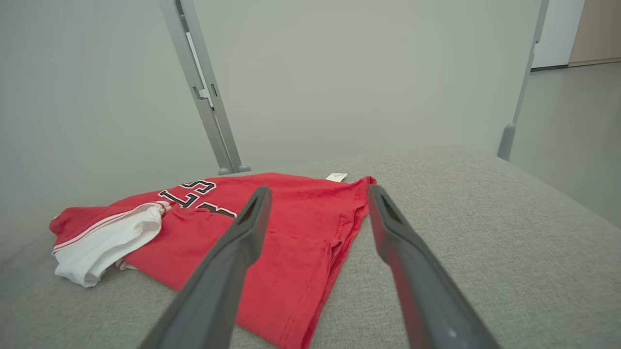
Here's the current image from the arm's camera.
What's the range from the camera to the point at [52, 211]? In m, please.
0.436 m
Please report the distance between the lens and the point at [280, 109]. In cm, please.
73.5 cm
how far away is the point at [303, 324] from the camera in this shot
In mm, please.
185 mm
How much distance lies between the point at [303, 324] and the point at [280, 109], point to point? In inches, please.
25.2 in
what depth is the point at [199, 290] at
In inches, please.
2.4 in
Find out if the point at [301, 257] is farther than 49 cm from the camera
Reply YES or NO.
NO
